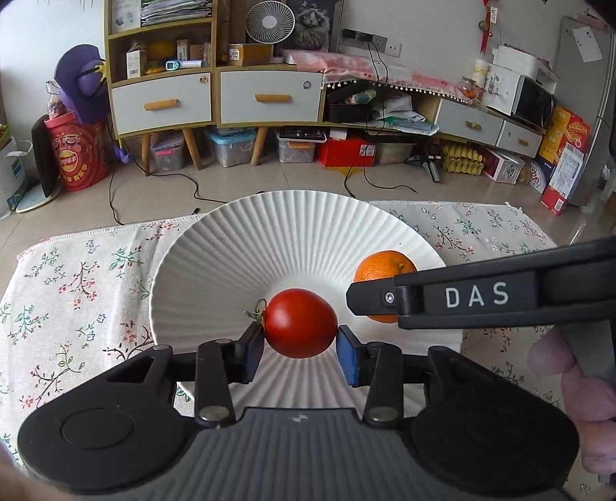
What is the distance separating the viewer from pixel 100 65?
2.099 feet

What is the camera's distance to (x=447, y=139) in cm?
119.5

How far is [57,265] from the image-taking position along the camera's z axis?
0.221 meters

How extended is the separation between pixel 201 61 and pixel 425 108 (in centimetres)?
93.6

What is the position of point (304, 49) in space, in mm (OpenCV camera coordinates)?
(22, -887, 947)

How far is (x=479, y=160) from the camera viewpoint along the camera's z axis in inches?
49.55

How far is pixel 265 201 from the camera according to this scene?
24.5 cm

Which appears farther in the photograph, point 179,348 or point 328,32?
point 328,32

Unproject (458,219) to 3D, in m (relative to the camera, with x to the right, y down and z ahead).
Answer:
(0.209, -0.059, 0.332)

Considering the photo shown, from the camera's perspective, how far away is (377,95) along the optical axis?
96.1 centimetres

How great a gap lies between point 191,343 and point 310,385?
0.072 meters

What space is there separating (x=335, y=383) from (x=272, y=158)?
1102 mm

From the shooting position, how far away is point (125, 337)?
0.581 ft

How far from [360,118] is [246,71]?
18.11 inches

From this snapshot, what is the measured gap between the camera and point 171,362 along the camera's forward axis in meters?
0.088

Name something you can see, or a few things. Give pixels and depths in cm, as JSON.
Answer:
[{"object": "floral tablecloth", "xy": [77, 293], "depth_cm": 20.2}, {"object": "red tomato", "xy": [299, 323], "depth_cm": 13.5}, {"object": "white ribbed plate", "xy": [239, 247], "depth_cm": 22.3}]

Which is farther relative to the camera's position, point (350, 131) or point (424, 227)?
point (350, 131)

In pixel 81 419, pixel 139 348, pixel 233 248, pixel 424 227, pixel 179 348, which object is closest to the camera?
pixel 81 419
